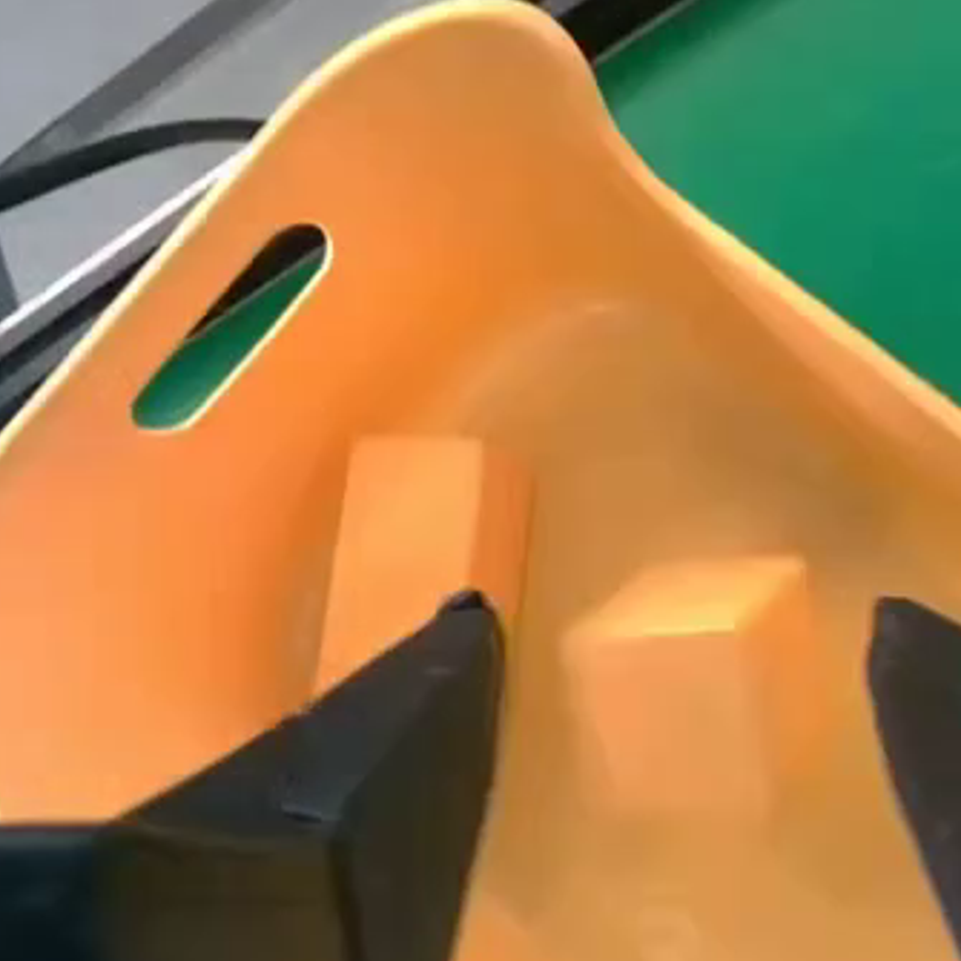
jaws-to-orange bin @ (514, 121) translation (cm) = left: 2.5, up: 5.8 and forward: 6.8
